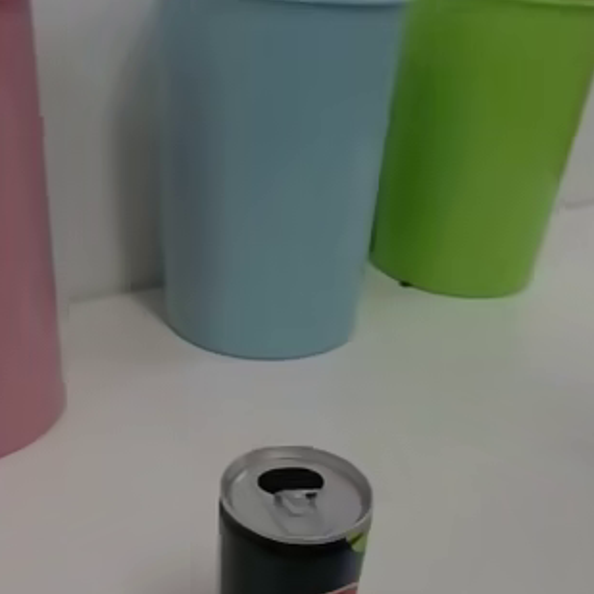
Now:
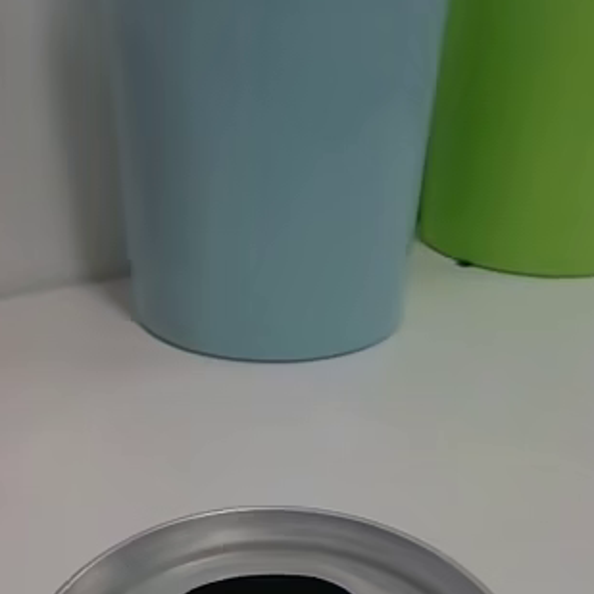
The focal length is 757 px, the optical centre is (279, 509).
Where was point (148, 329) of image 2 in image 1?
[178, 332]
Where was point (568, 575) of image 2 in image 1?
[444, 498]
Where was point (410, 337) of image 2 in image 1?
[362, 342]
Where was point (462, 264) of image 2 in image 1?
[403, 285]
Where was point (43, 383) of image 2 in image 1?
[111, 370]
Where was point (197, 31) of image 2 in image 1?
[227, 149]
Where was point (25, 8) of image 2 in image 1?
[98, 104]
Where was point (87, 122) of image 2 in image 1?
[134, 178]
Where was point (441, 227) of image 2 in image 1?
[389, 256]
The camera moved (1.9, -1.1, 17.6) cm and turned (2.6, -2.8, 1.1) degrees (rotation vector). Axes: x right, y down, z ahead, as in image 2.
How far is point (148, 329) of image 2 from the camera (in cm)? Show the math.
In image 1: (178, 332)
Lens distortion: small
With the camera's turn undone = (178, 332) rotated by (-2.6, 2.8, -1.1) degrees = (213, 370)
Shift in x = 213 - 148 = 65 px
Pixels from centre = 213 - 279 = -66 px
Depth = (focal length * move right - pixels from centre * move ahead) / shift = (757 * 1.9 - (-66) * 17.6) / 65 = (1438.3 - (-1161.6)) / 65 = 2599.9 / 65 = 40.0 cm
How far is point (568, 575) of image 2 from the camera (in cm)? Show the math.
In image 1: (444, 498)
Lens distortion: small
With the camera's turn undone = (444, 498) rotated by (-2.6, 2.8, -1.1) degrees = (483, 529)
Shift in x = 483 - 568 = -85 px
Pixels from centre = 483 - 279 = 204 px
Depth = (focal length * move right - pixels from centre * move ahead) / shift = (757 * 1.9 - 204 * 17.6) / (-85) = (1438.3 - 3590.4) / (-85) = -2152.1 / (-85) = 25.3 cm
